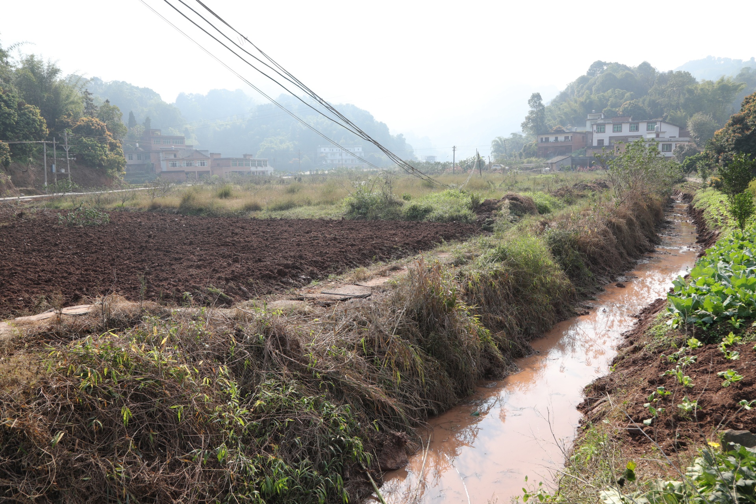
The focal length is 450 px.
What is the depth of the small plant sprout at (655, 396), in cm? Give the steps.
Edge pixels: (644, 406), (671, 392)
Physical span ≈ 27.6 cm
Span in pixels = √((671 − 644)² + (406 − 392)²) = 30 px
Distance from the camera = focal length × physical span ÷ span in pixels = 450 × 27.6 ÷ 30 = 414.0 cm
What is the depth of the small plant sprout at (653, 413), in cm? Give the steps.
Edge pixels: (648, 402), (648, 425)
Physical span ≈ 19.1 cm
Span in pixels = 425 − 402 = 23 px
Distance from the camera = focal length × physical span ÷ span in pixels = 450 × 19.1 ÷ 23 = 373.7 cm
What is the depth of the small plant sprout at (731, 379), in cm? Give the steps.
Edge pixels: (721, 384), (742, 376)
Physical span ≈ 19.0 cm
Span in pixels = √((742 − 721)² + (384 − 376)²) = 22 px
Distance from the camera = focal length × physical span ÷ span in pixels = 450 × 19.0 ÷ 22 = 388.6 cm
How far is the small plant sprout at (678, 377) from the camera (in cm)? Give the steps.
Edge pixels: (665, 371), (693, 385)
Physical span ≈ 28.7 cm
Span in pixels = √((693 − 665)² + (385 − 371)²) = 31 px
Distance from the camera = focal length × physical span ÷ span in pixels = 450 × 28.7 ÷ 31 = 416.6 cm
